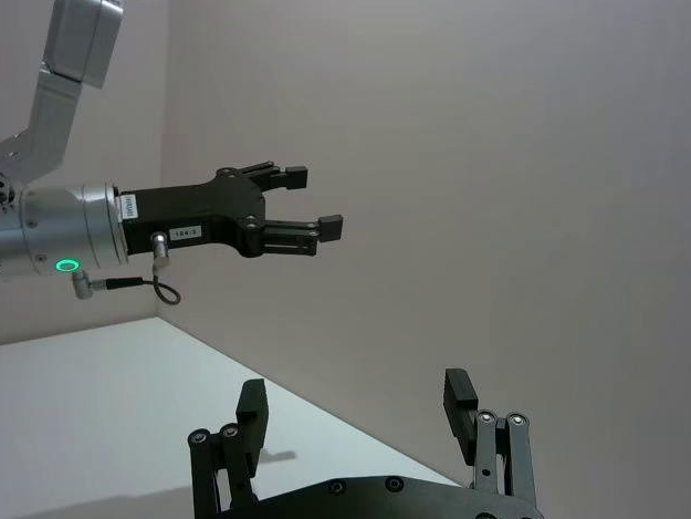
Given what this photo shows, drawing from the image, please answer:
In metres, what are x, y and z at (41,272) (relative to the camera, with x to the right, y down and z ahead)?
(-0.194, 0.009, 0.275)

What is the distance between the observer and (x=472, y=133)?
45.3 cm

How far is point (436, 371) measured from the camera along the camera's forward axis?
0.510m

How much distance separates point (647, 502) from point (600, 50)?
0.402 m

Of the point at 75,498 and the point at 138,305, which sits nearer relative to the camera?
the point at 75,498

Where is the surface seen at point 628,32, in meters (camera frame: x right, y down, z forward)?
(0.236, -0.189, 0.359)

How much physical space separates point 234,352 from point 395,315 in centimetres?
34.9

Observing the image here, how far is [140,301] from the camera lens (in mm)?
865

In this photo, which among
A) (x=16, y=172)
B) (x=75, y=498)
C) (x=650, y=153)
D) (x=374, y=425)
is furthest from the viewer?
(x=374, y=425)

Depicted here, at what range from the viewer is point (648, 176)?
0.360 metres

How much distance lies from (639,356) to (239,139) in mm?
596

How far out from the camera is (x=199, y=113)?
2.449ft

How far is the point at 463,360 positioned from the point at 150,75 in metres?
0.697

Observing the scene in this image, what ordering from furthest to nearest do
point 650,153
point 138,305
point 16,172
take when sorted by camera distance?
point 138,305
point 650,153
point 16,172

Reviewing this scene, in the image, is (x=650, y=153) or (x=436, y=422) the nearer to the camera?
(x=650, y=153)

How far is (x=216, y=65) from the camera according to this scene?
702 millimetres

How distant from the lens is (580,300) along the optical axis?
15.87 inches

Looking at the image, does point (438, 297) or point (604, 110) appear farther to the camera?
point (438, 297)

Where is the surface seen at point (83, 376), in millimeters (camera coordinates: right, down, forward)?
(-396, 178, 654)

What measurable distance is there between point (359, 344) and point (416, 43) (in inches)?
14.68

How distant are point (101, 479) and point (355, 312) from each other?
0.350 meters

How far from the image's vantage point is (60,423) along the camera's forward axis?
1.840 feet

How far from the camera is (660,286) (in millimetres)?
363
